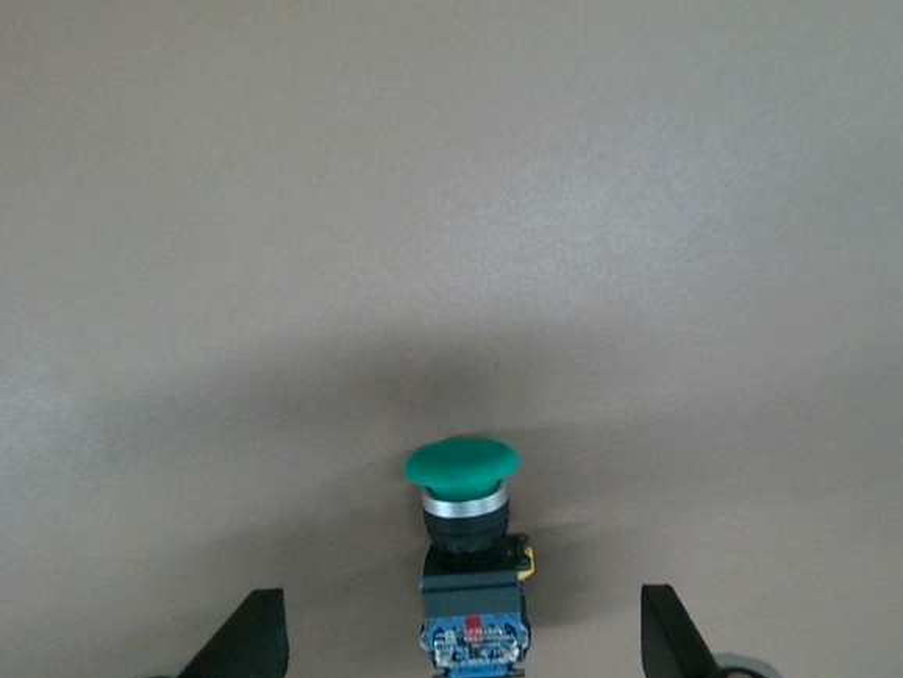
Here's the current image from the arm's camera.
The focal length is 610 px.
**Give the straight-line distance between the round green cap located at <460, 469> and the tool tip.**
50 millimeters from the fingertips.

